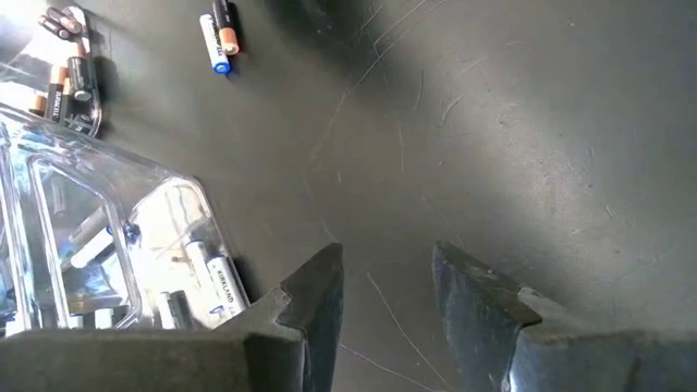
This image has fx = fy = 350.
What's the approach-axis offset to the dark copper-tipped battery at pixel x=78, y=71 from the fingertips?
About 8.9 inches along the axis.

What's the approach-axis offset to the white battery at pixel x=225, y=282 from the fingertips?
About 2.9 inches along the axis.

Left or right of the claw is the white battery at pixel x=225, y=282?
Left.

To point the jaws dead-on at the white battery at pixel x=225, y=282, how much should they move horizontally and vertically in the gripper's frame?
The in-plane displacement from the gripper axis to the white battery at pixel x=225, y=282 amounts to 3.2 inches left and 2.3 inches down.

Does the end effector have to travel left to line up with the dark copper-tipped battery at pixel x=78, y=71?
yep

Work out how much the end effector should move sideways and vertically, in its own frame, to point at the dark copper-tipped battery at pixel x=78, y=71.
It's 9.7 inches left and 2.0 inches up in the gripper's frame.

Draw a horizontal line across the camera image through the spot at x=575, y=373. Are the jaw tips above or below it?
In the camera image, the jaw tips are above the spot at x=575, y=373.

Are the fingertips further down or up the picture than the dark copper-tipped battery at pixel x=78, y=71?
The fingertips are further down in the picture.

